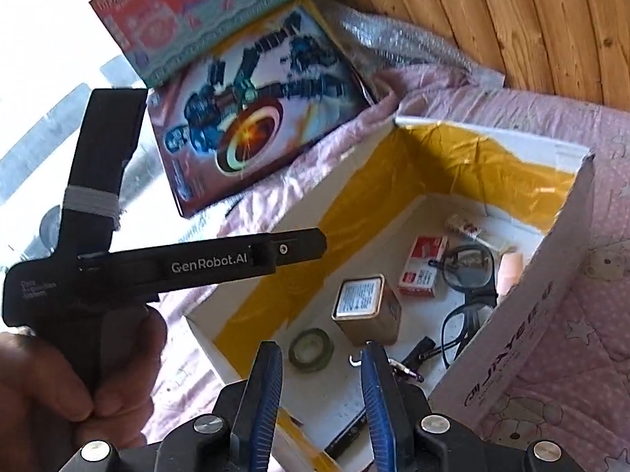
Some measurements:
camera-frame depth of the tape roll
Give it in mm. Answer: 386 millimetres
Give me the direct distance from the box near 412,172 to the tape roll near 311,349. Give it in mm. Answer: 236 millimetres
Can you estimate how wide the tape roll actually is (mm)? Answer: 47 millimetres
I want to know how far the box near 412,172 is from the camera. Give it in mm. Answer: 434 millimetres
